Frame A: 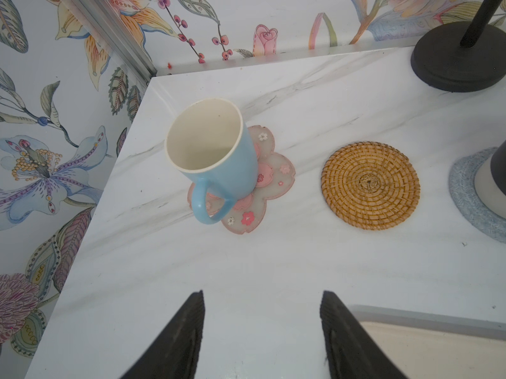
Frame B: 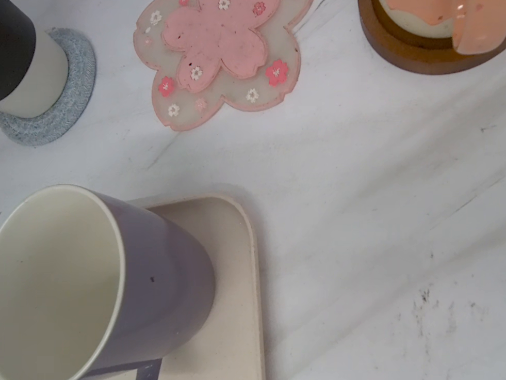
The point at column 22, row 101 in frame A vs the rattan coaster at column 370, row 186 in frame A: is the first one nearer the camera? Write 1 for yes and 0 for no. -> 0
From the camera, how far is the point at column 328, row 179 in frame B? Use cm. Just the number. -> 22.0
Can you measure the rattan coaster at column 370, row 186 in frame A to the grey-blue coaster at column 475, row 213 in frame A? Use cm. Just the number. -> 10.0
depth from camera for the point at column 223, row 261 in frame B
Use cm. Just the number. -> 23.3
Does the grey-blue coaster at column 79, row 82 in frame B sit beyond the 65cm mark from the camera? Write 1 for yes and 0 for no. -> 0
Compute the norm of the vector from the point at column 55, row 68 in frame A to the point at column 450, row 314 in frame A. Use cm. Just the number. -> 58.8
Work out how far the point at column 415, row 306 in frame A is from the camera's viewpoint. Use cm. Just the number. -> 19.9
